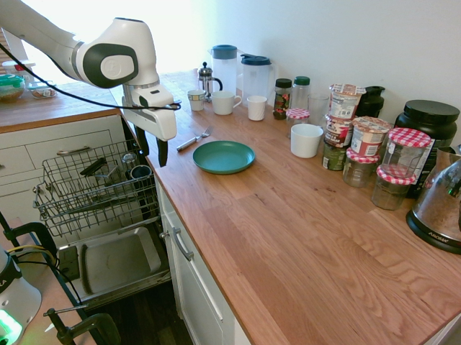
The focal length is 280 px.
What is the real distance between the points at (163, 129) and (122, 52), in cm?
17.6
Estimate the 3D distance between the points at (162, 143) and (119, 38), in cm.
24.9
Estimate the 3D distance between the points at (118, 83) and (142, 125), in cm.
15.5
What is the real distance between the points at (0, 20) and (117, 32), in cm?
18.5
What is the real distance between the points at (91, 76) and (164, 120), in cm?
16.9
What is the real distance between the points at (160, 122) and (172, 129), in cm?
3.5
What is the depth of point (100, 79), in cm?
54.5
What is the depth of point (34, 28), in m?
0.527
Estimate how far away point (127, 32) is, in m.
0.565
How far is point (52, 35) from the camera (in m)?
0.557
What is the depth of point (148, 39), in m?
0.599
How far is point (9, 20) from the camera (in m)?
0.484
